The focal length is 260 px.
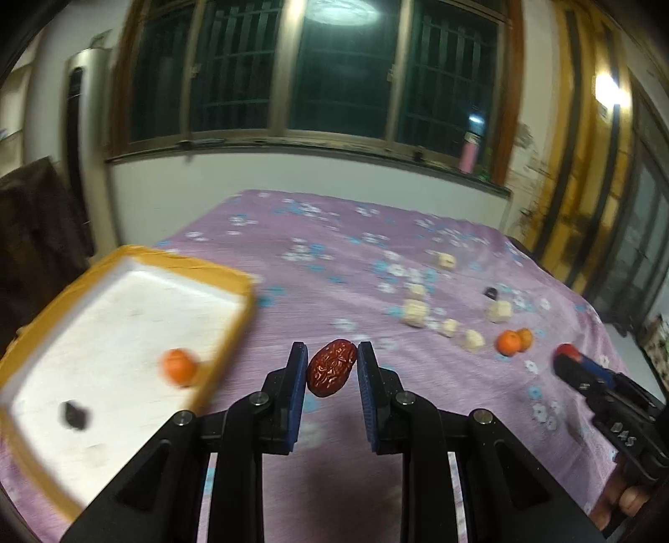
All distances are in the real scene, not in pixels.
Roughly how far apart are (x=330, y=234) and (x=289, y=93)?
118.4 cm

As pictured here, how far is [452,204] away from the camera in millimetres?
1298

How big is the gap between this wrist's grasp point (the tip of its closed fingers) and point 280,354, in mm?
139

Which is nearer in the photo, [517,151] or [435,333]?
[435,333]

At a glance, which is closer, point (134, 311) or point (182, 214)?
point (134, 311)

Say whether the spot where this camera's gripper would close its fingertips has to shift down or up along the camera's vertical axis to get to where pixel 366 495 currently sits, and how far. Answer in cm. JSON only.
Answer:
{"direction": "down", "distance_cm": 12.4}

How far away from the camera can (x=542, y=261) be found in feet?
3.78

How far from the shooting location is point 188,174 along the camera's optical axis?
1298 millimetres

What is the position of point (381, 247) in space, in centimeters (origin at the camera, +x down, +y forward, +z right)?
(-6.9, 49.6, 9.7)

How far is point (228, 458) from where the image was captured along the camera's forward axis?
5.1 cm

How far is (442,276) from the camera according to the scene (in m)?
0.39

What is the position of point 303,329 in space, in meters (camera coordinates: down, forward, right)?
(0.054, 0.288, -0.032)

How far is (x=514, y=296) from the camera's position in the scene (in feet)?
1.27

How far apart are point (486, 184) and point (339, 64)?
107.3cm

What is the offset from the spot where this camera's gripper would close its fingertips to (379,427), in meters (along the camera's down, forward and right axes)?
(0.009, -0.062, 0.014)

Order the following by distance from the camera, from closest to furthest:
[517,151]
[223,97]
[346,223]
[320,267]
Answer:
[320,267] → [346,223] → [517,151] → [223,97]

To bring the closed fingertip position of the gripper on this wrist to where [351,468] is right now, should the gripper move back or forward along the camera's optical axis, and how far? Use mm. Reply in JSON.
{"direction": "forward", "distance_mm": 31}

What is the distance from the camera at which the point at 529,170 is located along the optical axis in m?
1.10

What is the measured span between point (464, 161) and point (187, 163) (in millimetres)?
1596

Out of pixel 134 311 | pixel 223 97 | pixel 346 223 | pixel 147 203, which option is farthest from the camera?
pixel 147 203

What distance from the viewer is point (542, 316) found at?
35.2cm

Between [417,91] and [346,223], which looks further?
[417,91]

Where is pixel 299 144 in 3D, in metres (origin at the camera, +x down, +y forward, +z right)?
(-0.719, 1.206, -0.171)

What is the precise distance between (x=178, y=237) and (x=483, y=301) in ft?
1.79

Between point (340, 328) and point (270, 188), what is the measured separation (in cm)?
124.4

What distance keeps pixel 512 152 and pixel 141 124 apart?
245.3cm

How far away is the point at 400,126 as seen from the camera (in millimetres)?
1248
